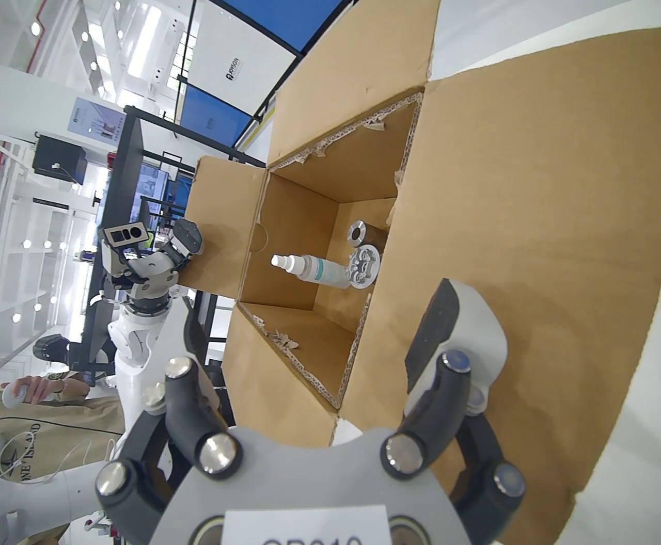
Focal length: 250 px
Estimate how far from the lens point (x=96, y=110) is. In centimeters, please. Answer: Around 288.3 cm.
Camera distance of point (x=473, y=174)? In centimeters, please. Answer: Maybe 12.8 cm.
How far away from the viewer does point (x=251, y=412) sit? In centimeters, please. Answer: That's 28.0 cm.
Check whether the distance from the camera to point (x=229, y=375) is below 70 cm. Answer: Yes
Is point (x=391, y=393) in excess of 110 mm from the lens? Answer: Yes
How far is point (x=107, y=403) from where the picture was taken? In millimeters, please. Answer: Around 809 mm.
